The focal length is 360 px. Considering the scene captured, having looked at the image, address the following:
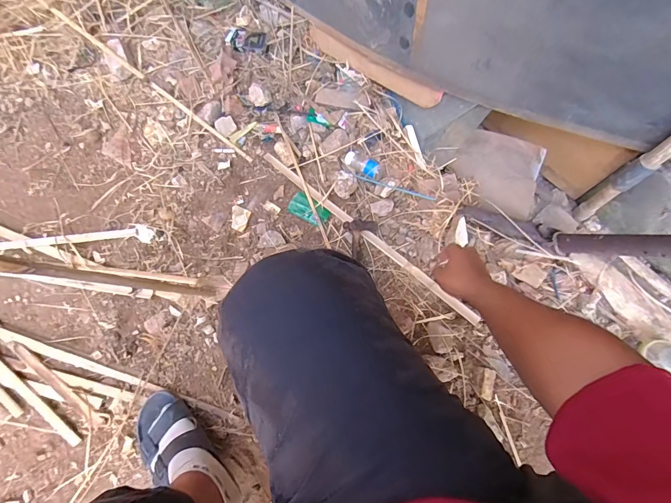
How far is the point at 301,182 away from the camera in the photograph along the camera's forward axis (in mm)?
886

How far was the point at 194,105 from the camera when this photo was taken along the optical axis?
3.179ft

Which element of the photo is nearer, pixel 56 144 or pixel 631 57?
pixel 631 57

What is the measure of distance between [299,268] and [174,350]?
543mm

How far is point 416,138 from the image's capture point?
88.1 cm

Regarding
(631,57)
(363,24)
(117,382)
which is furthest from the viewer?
(363,24)

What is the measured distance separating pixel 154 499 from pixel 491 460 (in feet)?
1.403

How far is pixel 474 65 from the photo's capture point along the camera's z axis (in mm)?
686

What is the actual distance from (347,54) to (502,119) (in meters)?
0.431

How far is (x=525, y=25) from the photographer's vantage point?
582 mm

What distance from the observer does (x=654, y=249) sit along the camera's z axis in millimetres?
613

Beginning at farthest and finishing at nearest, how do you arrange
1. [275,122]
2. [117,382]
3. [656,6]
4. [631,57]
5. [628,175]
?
[275,122]
[117,382]
[628,175]
[631,57]
[656,6]

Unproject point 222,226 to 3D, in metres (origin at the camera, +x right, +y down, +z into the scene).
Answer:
(-0.273, -0.060, 0.860)

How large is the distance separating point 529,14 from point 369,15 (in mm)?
353

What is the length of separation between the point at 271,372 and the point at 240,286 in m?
0.089

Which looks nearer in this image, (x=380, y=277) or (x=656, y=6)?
(x=656, y=6)

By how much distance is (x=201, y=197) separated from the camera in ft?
2.936

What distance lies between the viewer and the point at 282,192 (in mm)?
877

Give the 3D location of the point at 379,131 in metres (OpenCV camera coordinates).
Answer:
(0.112, -0.302, 0.896)

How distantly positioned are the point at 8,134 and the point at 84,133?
0.678 ft

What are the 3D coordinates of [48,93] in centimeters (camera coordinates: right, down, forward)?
(-82.5, -45.5, 102.5)

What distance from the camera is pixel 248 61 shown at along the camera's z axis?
98.8 centimetres

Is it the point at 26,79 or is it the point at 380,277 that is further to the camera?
the point at 26,79
